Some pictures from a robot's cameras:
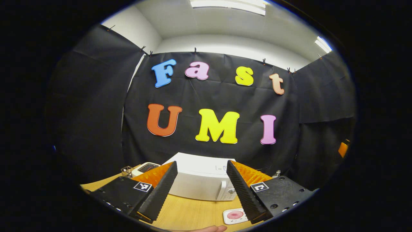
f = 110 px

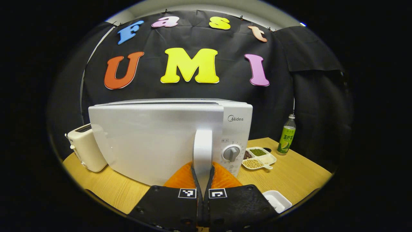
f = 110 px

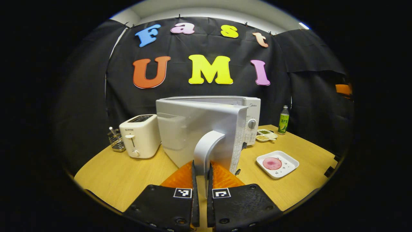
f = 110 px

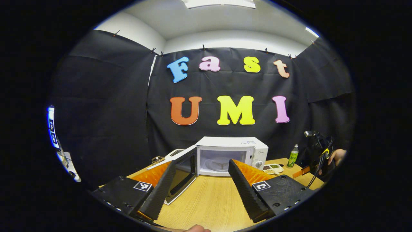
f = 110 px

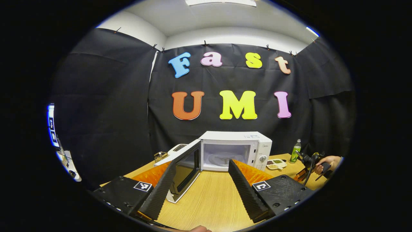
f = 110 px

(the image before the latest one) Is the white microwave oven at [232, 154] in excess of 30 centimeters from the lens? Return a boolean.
True
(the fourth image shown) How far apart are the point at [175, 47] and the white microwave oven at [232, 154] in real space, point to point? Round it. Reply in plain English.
The segment joining the point at [175, 47] and the white microwave oven at [232, 154] has a length of 151 centimeters.
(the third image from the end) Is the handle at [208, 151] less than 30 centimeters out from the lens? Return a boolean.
True
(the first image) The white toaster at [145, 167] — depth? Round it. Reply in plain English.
The scene depth at the white toaster at [145, 167] is 47 centimeters.
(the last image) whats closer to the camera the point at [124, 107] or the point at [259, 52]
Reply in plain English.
Of the point at [124, 107] and the point at [259, 52], nearest the camera position is the point at [124, 107].
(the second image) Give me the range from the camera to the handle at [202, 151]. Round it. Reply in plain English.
The scene depth at the handle at [202, 151] is 11 centimeters.
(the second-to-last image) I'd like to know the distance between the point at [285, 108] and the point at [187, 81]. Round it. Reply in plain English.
The straight-line distance between the point at [285, 108] and the point at [187, 81] is 99 centimeters.
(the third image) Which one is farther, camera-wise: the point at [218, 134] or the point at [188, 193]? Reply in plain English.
Between the point at [218, 134] and the point at [188, 193], the one lying at greater depth is the point at [218, 134].
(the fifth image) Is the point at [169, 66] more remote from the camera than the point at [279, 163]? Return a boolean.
True
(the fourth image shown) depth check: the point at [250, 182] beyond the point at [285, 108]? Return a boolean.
False
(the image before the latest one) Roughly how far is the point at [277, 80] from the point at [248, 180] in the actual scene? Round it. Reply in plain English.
Going straight from the point at [277, 80] to the point at [248, 180] covers 109 centimeters.
